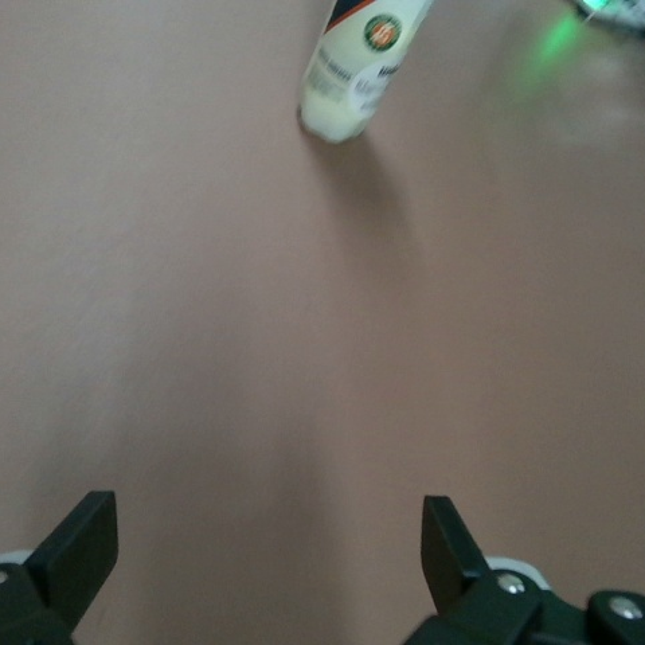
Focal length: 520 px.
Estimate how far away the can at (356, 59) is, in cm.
44.9
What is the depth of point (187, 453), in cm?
33.1
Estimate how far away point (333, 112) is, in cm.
47.6
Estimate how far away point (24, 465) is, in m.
0.298
